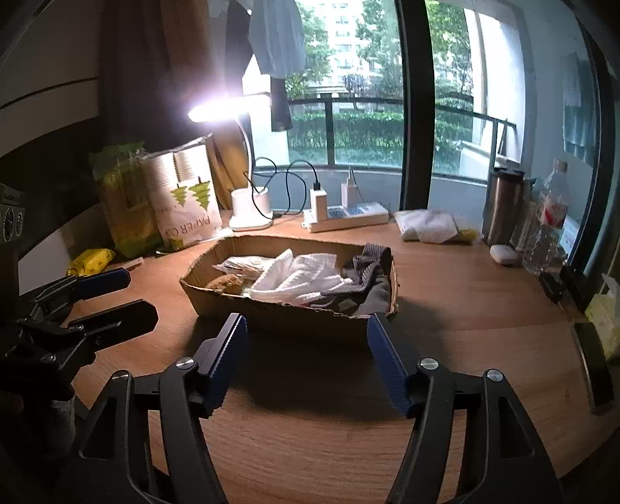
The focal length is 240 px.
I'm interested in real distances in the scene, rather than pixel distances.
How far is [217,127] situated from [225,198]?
0.202 m

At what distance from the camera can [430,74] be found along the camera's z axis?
0.410 m

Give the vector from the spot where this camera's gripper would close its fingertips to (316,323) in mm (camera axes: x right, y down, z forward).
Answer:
(9, 34, 103)

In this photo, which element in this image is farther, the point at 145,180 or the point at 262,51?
the point at 262,51

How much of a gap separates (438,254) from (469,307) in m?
0.143

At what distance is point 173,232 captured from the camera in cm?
44.7

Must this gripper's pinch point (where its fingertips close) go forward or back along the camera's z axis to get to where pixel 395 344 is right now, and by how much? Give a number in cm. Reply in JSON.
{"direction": "back", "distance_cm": 4.2}

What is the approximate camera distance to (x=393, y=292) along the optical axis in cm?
24.4

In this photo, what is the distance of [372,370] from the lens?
0.229 meters

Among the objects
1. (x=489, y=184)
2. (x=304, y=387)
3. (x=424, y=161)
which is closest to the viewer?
(x=304, y=387)

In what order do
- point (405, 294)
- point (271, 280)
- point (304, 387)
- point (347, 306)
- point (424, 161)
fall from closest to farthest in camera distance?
point (304, 387)
point (347, 306)
point (271, 280)
point (405, 294)
point (424, 161)

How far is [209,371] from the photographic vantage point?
0.072 metres

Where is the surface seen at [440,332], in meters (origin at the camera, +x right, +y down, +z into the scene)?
(0.170, 0.102, 0.258)

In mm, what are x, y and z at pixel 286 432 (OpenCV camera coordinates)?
(-18, 168, 177)

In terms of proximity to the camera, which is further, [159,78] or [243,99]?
[159,78]

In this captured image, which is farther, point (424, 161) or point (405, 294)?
point (424, 161)

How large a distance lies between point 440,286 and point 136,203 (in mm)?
608

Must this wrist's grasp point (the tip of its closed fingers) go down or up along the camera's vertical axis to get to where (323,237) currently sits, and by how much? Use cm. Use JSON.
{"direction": "up", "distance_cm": 7.0}

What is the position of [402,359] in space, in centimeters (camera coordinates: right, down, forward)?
(3.6, 4.0, 7.8)

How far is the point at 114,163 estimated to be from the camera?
0.350 meters

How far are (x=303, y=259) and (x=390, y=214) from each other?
35.3 cm

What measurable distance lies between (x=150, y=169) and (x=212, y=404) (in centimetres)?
47.2

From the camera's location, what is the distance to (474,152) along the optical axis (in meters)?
1.646

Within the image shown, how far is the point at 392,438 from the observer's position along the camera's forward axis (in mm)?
160

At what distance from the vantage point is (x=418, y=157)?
0.523 metres

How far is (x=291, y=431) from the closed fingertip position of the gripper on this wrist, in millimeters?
140

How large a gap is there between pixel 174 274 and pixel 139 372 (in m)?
0.215
